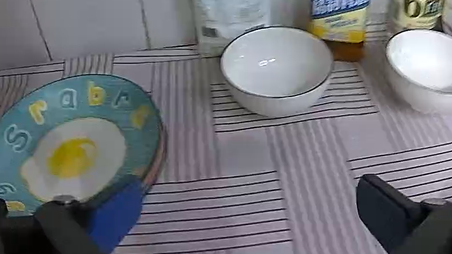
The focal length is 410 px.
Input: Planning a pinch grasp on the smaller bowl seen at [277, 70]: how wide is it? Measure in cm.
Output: 11.7 centimeters.
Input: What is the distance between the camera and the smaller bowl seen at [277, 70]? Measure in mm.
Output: 474 millimeters.
